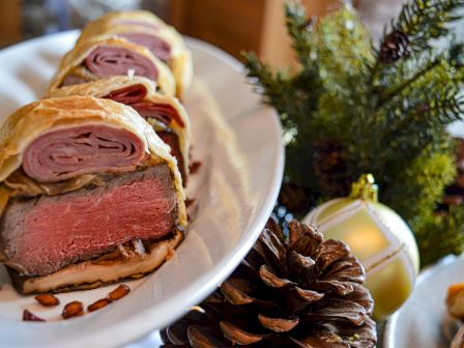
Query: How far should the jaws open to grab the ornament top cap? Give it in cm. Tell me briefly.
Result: About 1.5 cm.
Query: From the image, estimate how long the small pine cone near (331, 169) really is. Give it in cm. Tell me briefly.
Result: Around 3.6 cm, longest side.
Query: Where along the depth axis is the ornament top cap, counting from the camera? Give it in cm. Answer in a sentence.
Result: I'd say 56.0 cm.
